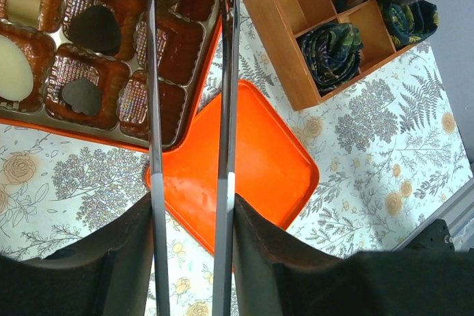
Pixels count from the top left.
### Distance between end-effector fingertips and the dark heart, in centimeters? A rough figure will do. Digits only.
10

